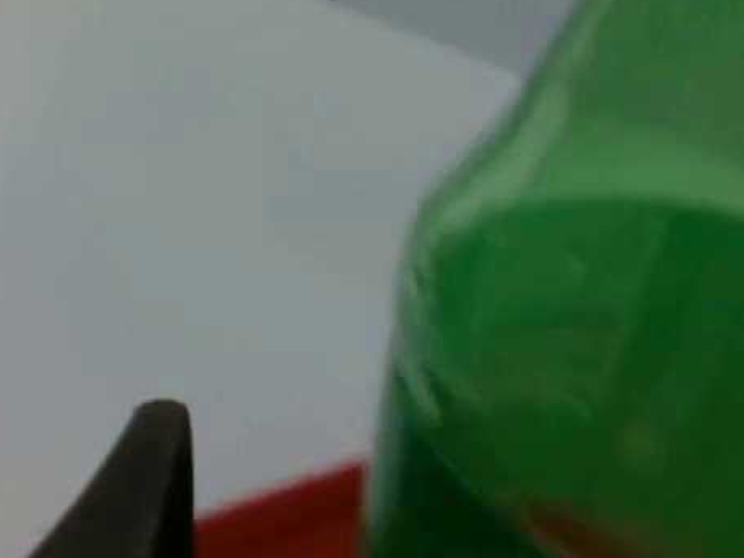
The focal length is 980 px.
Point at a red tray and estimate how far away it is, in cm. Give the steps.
Position in the image: (306, 518)
Edge pixels: (222, 510), (358, 510)
Span in the image = 358 - 222 = 136 px
Physical span ≈ 3.7 cm
Depth = focal length * physical span / span in the image = 980 * 3.7 / 136 = 26.7 cm
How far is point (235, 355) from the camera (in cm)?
32.4
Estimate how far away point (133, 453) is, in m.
0.101
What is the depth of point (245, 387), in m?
0.311
